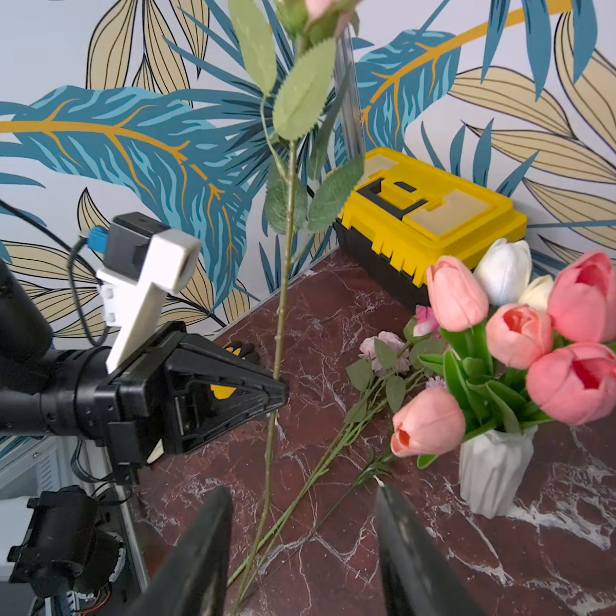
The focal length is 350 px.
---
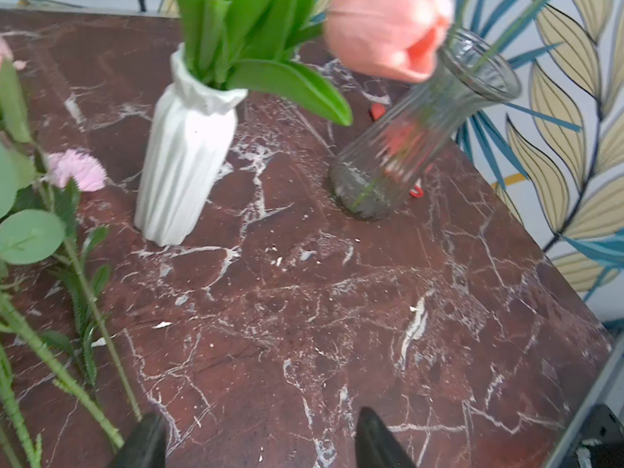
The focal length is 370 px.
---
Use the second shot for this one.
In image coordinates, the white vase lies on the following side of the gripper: left.
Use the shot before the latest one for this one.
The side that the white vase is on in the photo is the right.
